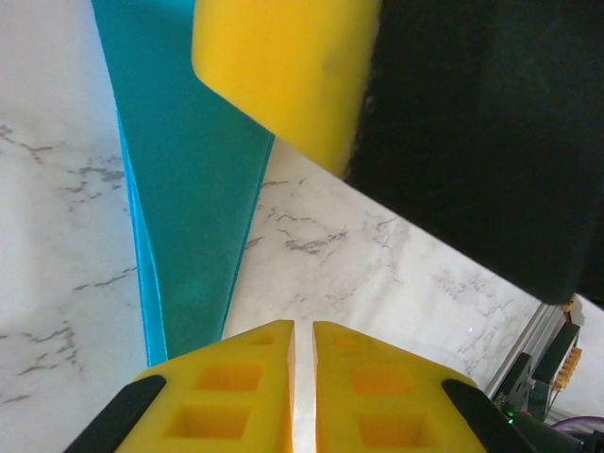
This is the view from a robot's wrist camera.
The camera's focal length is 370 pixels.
(1) Has the paper @ (x=188, y=188) got more than 200 mm of space between it and the camera?
Solution: No.
(2) Not the pixel distance, the real one: how far is the spot at pixel (x=158, y=34) from the spot at pixel (x=97, y=377), in millimeters? Reply in plain English.
Solution: The real-world distance between the spot at pixel (x=158, y=34) and the spot at pixel (x=97, y=377) is approximately 73 mm.
(3) What's the distance to the spot at pixel (x=92, y=223) from the camera position, in millimeters? Reply in plain English.
Solution: Along the camera's viewing axis, the spot at pixel (x=92, y=223) is 73 mm out.
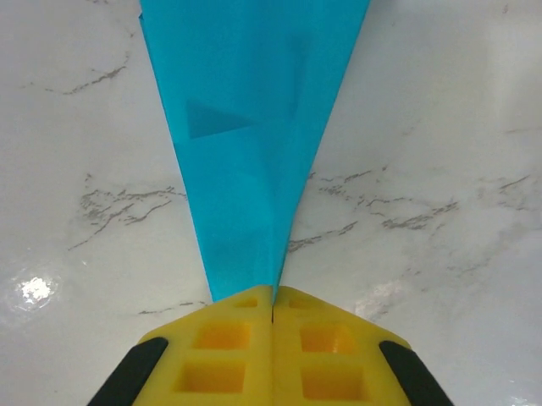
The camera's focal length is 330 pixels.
(4) Has the narrow turquoise paper plane @ (x=253, y=128) got more than 200 mm of space between it and the camera?
Solution: No.
(5) Not the pixel distance, the real one: how far is the spot at pixel (x=395, y=341) from the narrow turquoise paper plane @ (x=253, y=128), in millimeters? Reply in plain English.
Solution: The real-world distance between the spot at pixel (x=395, y=341) and the narrow turquoise paper plane @ (x=253, y=128) is approximately 73 mm.
(6) What's the distance to the spot at pixel (x=42, y=359) from the camera position, in millimeters? Reply in plain English.
Solution: Along the camera's viewing axis, the spot at pixel (x=42, y=359) is 98 mm out.
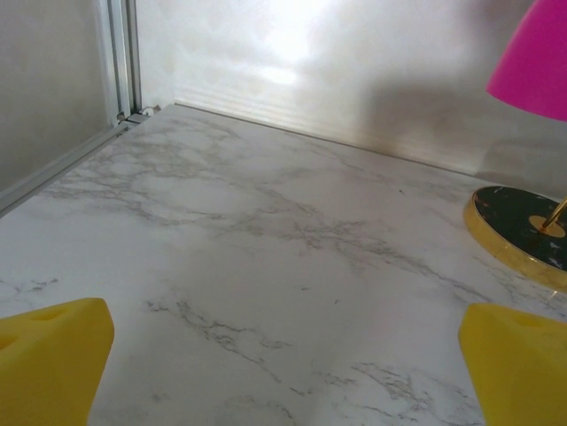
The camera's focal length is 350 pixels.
(7) Has the spot at pixel (x=498, y=321) got more than 50 mm of space between it and the camera?
Solution: Yes.
(8) Not the pixel distance, the real one: how far is the pink goblet @ (x=536, y=61) from the spot at pixel (x=105, y=33), in millimeters? Reply in plain English.
Solution: The real-world distance between the pink goblet @ (x=536, y=61) and the spot at pixel (x=105, y=33) is approximately 455 mm.
(9) What's the distance to the spot at pixel (x=105, y=33) from the camera position, in millimeters? Reply in plain English.
Solution: Along the camera's viewing axis, the spot at pixel (x=105, y=33) is 428 mm out.
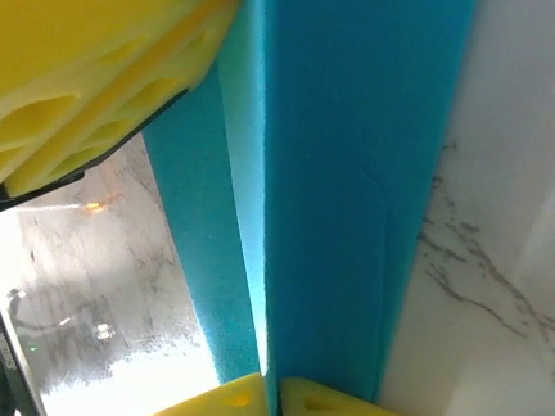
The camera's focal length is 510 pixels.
(10) Has the paper @ (x=368, y=125) got more than 120 mm of space between it and the camera?
Solution: No.
(11) Not the pixel distance, the real one: how far is the spot at pixel (x=195, y=44) from the paper @ (x=368, y=125), in millimeters? Reply in plain English.
Solution: The real-world distance between the spot at pixel (x=195, y=44) and the paper @ (x=368, y=125) is approximately 27 mm.
(12) What's the distance to the spot at pixel (x=195, y=44) from the camera position, in millimeters? Reply in plain English.
Solution: Along the camera's viewing axis, the spot at pixel (x=195, y=44) is 71 mm out.
